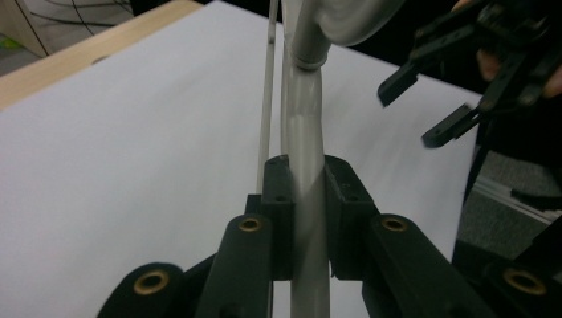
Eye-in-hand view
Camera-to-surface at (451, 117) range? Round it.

22 centimetres

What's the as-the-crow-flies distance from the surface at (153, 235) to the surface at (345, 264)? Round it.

23 centimetres

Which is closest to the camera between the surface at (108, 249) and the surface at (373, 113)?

The surface at (108, 249)

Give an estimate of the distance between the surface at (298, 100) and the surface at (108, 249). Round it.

23 centimetres

